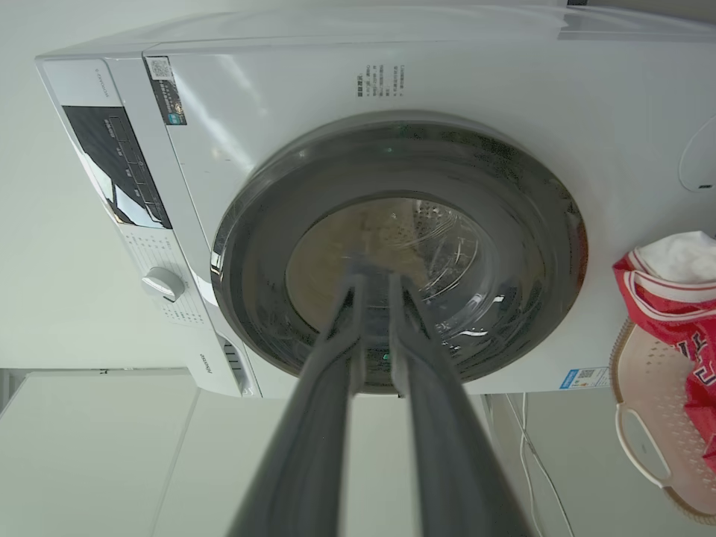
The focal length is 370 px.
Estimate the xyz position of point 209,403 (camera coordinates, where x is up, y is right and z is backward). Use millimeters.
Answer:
(-507, -556, -1402)

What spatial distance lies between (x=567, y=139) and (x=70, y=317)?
5.618 feet

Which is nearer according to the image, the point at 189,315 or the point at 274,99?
the point at 274,99

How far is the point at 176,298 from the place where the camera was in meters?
0.546

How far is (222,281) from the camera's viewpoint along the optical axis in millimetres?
471

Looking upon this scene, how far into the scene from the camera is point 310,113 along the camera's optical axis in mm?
377

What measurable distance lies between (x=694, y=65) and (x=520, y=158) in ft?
0.673

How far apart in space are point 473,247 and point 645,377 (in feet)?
1.074

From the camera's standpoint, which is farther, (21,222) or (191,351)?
(21,222)

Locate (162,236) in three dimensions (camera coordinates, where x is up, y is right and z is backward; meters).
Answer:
(0.043, -0.258, -0.493)

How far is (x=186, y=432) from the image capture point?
4.321 feet

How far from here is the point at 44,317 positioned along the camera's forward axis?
1.424m

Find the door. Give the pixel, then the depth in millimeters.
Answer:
(397, 253), 556 millimeters

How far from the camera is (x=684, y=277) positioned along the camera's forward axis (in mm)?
418

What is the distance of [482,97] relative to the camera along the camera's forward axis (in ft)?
1.198

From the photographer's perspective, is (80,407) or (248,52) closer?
(248,52)

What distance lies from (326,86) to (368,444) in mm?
1277

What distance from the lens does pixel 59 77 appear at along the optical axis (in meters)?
0.372
